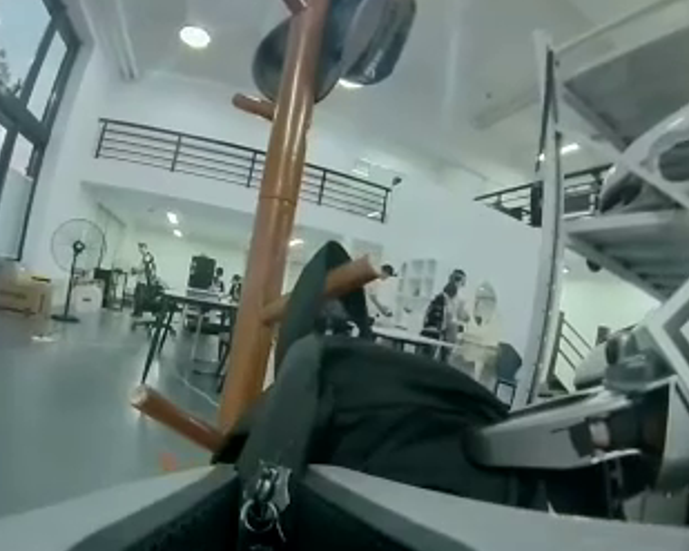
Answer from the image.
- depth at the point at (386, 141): 6945 mm
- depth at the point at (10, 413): 1113 mm
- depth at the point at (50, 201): 3831 mm
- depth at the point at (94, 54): 4086 mm
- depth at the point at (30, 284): 3042 mm
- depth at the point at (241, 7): 4315 mm
